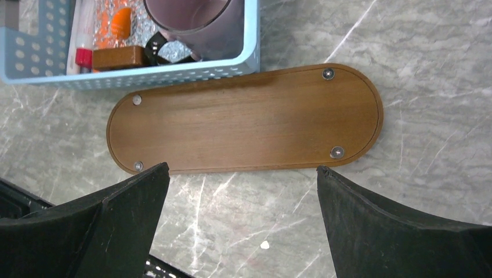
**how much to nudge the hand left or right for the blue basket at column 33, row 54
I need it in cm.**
25.4 centimetres to the left

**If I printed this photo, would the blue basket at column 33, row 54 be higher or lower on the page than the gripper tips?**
higher

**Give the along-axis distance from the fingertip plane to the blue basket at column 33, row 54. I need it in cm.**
about 18.5 centimetres

